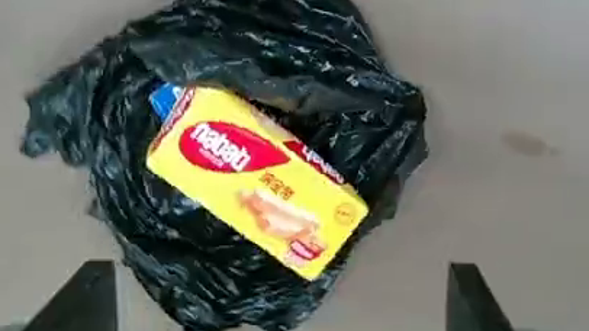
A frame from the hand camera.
**Can you confirm the jaws are lined up with the yellow packet at x=261, y=185 to within 5 cm? Yes or no?**
No.

**Operator question: is the blue packet at x=163, y=97 to the gripper's left in this view? Yes or no?**
Yes.

**tcp to the yellow packet at x=261, y=185 along the approach axis, how far
Report lengths in cm. Leave out the unit.**
37

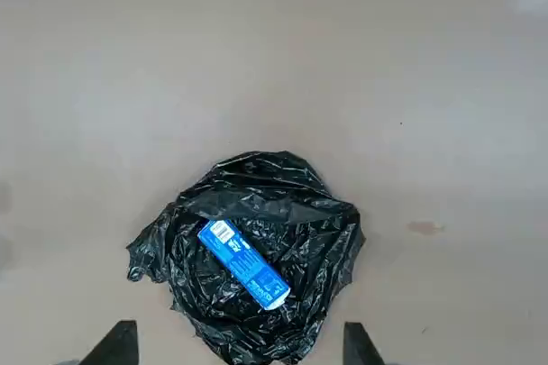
**tcp to the blue packet along the approach axis, how far
Report lengths in cm. Leave out the unit.**
42

